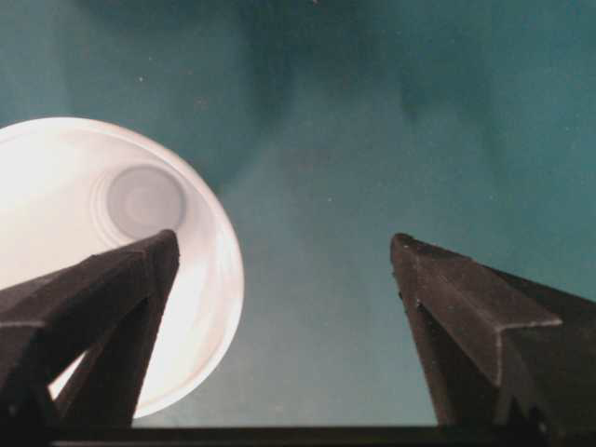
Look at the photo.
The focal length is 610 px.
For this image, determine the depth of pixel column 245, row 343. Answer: approximately 242 mm
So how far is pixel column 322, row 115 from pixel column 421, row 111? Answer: approximately 36 mm
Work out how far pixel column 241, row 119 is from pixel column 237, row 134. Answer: approximately 6 mm
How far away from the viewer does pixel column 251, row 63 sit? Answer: approximately 212 mm
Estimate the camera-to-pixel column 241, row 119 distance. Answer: approximately 218 mm
